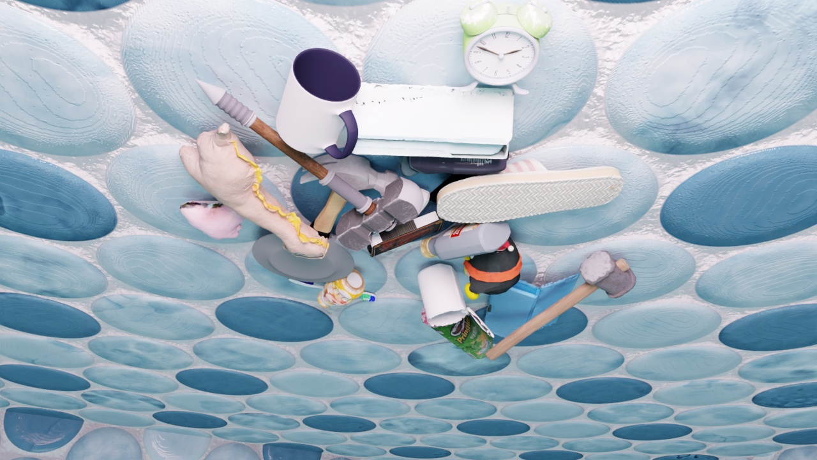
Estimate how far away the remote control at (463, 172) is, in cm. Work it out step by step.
Edges: (419, 169), (506, 165)
Physical size across the line of sight ≈ 12.7 cm
Size in the image = √((506 − 419)² + (169 − 165)²) = 87 px
Focal length ≈ 590 px
Depth = focal length × physical size / size in the image = 590 × 12.7 / 87 = 86.1 cm
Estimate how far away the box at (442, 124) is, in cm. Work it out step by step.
Edges: (354, 117), (513, 122)
Physical size across the line of sight ≈ 19.6 cm
Size in the image = √((513 − 354)² + (122 − 117)²) = 159 px
Depth = focal length × physical size / size in the image = 590 × 19.6 / 159 = 72.7 cm
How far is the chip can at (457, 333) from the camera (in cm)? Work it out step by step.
Edges: (422, 309), (485, 356)
Physical size across the line of sight ≈ 17.0 cm
Size in the image = √((485 − 422)² + (356 − 309)²) = 79 px
Depth = focal length × physical size / size in the image = 590 × 17.0 / 79 = 127.0 cm
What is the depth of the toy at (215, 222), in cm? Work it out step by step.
Edges: (181, 204), (237, 236)
Physical size across the line of sight ≈ 10.3 cm
Size in the image = √((237 − 181)² + (236 − 204)²) = 64 px
Depth = focal length × physical size / size in the image = 590 × 10.3 / 64 = 95.0 cm
